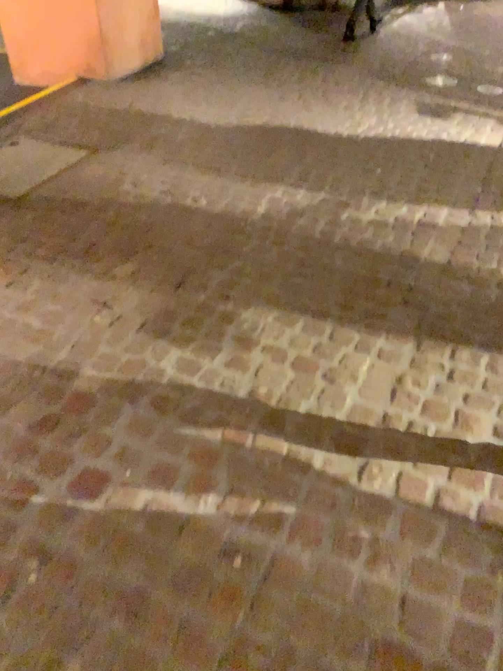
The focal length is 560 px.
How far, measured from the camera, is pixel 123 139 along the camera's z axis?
12.1 feet

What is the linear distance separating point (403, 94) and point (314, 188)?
2.39 meters

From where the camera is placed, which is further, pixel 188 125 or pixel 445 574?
pixel 188 125

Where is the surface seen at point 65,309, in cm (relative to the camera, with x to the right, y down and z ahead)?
(-71, -7, 215)

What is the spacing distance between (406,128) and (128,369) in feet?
10.3

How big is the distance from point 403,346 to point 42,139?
9.25 ft

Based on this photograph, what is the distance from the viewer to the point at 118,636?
1.20m

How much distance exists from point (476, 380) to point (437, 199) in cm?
149

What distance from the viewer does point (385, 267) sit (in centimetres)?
248

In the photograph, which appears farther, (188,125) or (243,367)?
(188,125)

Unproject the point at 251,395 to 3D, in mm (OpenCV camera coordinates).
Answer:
(4, 218, 1815)

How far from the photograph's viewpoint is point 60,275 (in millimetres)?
2342

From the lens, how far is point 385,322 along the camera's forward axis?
7.12 feet

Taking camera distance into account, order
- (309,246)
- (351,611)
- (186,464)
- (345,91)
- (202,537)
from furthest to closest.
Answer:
(345,91) > (309,246) > (186,464) > (202,537) > (351,611)

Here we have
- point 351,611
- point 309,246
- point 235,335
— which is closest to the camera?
point 351,611

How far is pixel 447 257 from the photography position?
258cm

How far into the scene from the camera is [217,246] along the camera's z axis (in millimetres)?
2572

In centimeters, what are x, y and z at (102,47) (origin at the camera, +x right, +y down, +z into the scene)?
(-121, -229, 457)

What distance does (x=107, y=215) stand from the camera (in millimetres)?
2795

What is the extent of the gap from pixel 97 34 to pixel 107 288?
3185mm

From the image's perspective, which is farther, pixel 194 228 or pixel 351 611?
pixel 194 228

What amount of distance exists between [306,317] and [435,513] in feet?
3.02

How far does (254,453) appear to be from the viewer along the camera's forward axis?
5.31 ft
